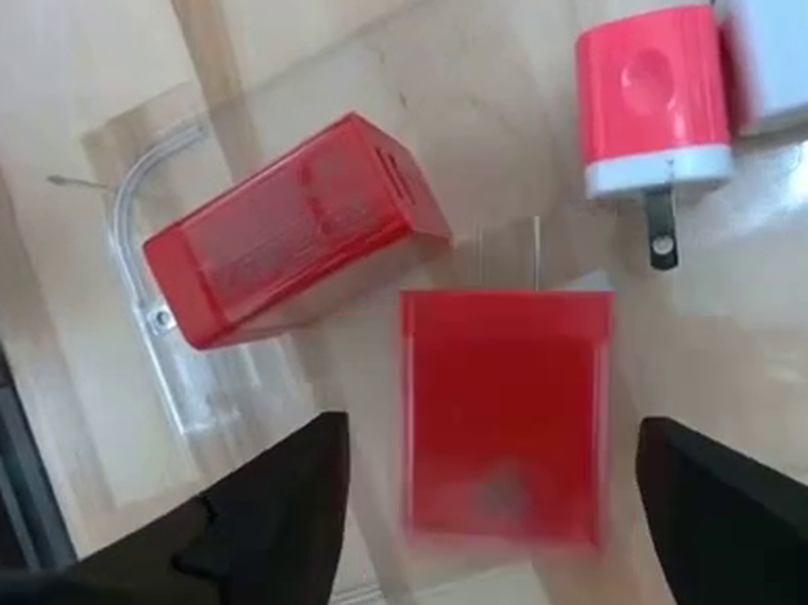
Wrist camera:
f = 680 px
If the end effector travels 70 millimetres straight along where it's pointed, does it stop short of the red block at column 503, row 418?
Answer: No.
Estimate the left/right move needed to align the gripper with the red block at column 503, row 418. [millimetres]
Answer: 5 to the right
